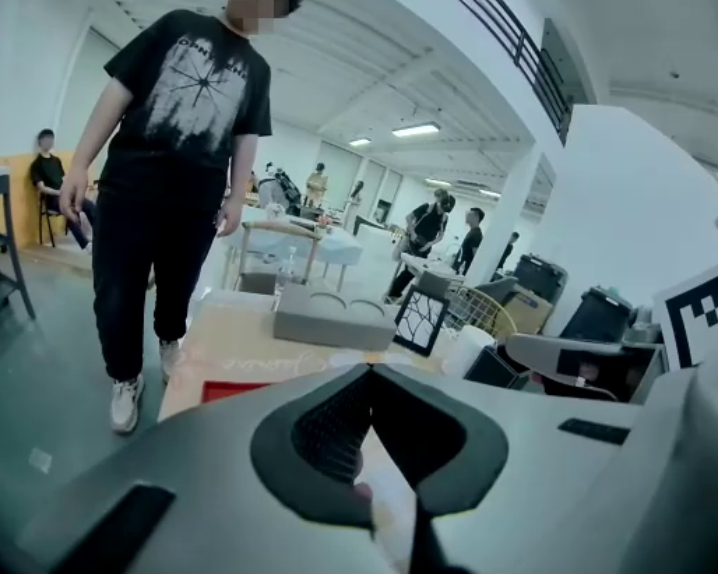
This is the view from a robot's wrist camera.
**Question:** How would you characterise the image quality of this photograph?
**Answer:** Slightly blurry, with wide-angle distortion

**Question:** distance camera the tray at (331, 320)
Answer in centimetres. Round it. Leave out the unit.
**Answer:** 39

**Question:** Which is at a greater distance from the camera, the spot at (439, 349) or the spot at (478, 345)?
**Answer:** spot at (439, 349)

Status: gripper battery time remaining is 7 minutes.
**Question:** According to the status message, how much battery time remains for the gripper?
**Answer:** The gripper has 7 minutes of battery time remaining.

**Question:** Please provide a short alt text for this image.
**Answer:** A gripper faces a cluttered table in a large white room with several people.

**Question:** Estimate the distance from the camera to the spot at (405, 99). Answer in centimetres. Round it. Leave out the unit.
**Answer:** 231

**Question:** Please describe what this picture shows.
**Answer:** The picture shows a large indoor space seen from above a pair of dark gripper jaws, with a cluttered table ahead, a person in a black graphic T-shirt standing to the left, and several other people in the background.

